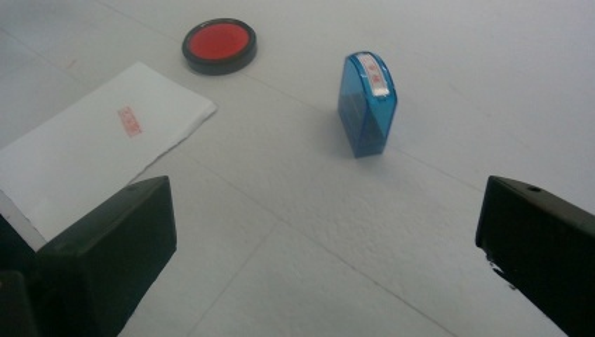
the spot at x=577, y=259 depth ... 6.2 centimetres
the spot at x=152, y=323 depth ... 16.9 centimetres
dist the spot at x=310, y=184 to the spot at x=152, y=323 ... 12.5 centimetres
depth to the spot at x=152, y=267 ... 7.6 centimetres
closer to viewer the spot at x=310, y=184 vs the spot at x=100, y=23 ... The spot at x=310, y=184
